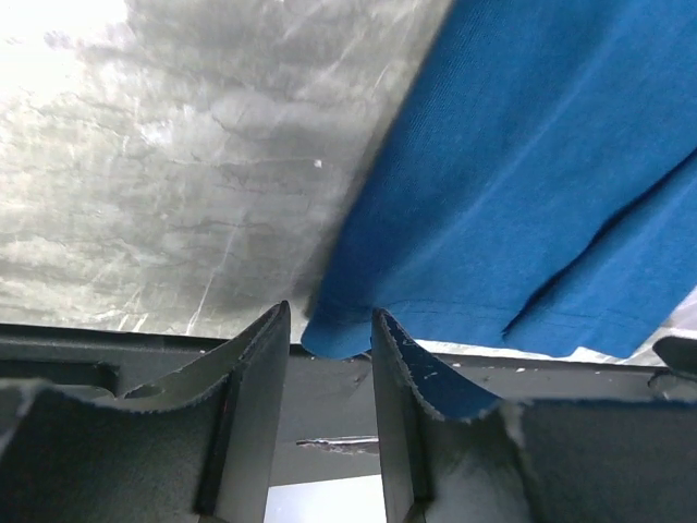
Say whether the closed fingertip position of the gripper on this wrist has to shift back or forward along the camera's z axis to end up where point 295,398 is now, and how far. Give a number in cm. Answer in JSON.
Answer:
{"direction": "forward", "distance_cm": 5.1}

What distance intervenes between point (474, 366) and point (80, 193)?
0.202 metres

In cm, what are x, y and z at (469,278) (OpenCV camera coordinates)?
(4.9, 0.6, 17.0)

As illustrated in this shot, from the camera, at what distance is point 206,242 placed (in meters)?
0.133

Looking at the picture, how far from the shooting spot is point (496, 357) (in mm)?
239

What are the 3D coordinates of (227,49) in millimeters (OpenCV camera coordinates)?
(-28, -50, 98)

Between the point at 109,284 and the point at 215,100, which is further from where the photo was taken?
the point at 109,284

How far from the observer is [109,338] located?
0.149m

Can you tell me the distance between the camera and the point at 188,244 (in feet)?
0.432

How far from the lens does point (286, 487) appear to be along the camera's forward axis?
0.869 ft

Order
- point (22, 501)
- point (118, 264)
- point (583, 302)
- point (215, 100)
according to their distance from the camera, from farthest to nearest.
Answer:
point (583, 302) > point (118, 264) > point (215, 100) > point (22, 501)

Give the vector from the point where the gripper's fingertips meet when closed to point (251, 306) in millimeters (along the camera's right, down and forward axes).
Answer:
(-29, -2, 8)

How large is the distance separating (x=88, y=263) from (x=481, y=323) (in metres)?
0.153

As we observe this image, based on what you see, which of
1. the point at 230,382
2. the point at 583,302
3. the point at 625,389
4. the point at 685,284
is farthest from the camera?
the point at 625,389

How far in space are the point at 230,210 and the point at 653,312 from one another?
22.5 centimetres

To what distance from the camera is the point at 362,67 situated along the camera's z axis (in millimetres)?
110

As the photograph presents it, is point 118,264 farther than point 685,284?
No

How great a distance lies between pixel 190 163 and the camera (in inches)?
4.51

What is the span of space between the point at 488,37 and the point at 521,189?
2.14 inches

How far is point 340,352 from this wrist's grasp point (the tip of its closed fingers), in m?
0.024

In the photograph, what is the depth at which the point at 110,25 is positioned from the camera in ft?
0.292

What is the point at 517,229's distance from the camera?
159mm

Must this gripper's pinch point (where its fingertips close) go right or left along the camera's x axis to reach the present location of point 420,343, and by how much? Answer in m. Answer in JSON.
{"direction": "right", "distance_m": 0.041}

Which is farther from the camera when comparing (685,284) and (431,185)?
(685,284)

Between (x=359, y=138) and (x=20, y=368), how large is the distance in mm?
138

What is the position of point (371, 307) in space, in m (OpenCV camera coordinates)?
(0.009, 0.016, 0.158)

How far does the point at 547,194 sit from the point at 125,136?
0.443ft
